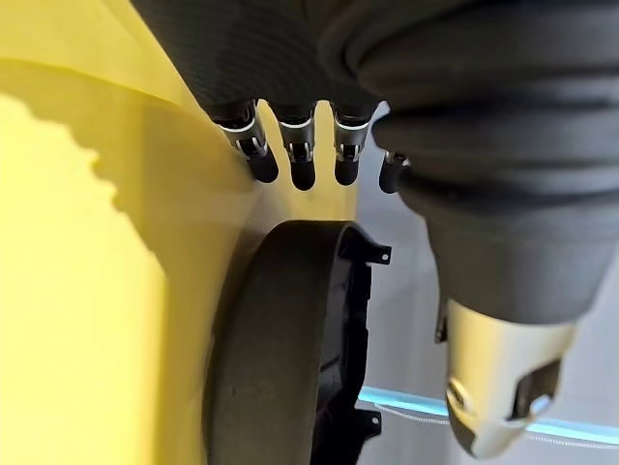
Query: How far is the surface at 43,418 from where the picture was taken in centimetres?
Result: around 8.3 cm
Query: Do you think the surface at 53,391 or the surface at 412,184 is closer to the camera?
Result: the surface at 412,184
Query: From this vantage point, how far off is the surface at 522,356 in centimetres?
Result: around 6.3 cm
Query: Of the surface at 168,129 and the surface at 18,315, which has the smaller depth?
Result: the surface at 18,315
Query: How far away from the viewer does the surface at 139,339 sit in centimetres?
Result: around 11.0 cm
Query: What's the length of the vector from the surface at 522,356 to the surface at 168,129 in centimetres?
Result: around 13.1 cm
